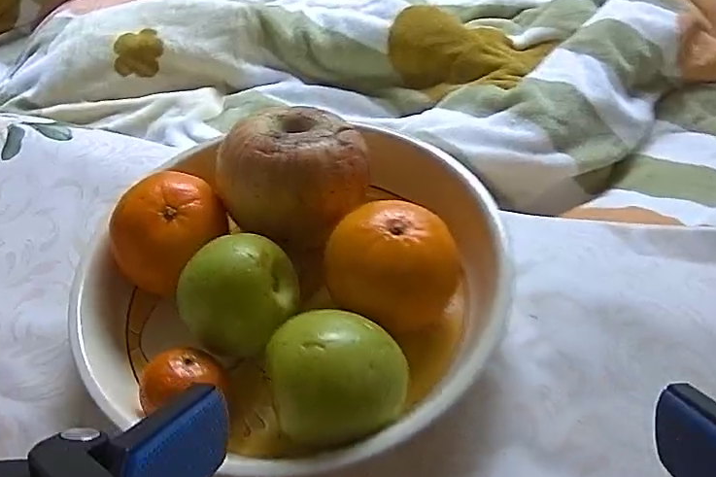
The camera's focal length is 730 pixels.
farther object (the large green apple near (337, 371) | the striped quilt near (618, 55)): the striped quilt
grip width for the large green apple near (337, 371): 5.0 cm
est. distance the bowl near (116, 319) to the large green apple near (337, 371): 12.8 cm
